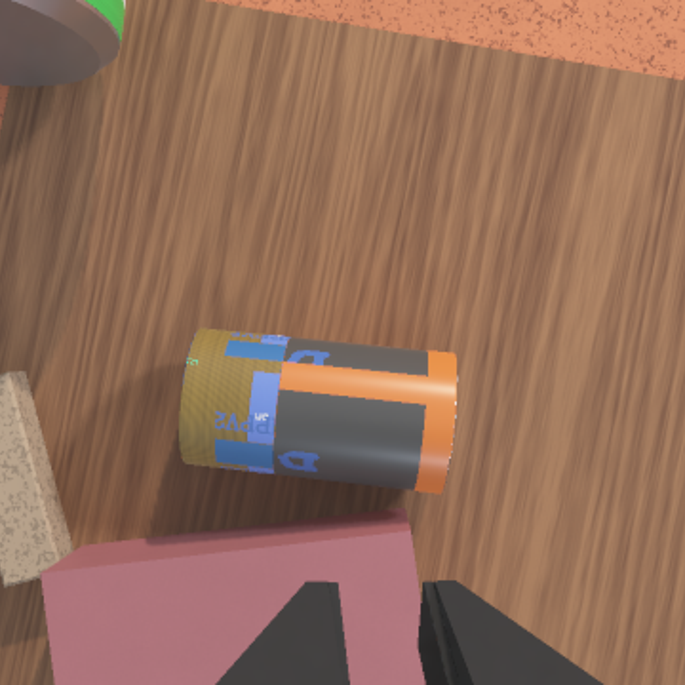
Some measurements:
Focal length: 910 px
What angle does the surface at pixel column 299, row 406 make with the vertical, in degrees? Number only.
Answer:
86
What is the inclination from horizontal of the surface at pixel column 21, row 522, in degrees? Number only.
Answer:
0
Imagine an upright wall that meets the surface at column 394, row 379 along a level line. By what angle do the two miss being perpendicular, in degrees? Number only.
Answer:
35
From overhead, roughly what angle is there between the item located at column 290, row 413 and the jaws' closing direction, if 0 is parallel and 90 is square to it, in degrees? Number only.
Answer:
6
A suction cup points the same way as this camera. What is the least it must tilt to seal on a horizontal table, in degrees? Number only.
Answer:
2
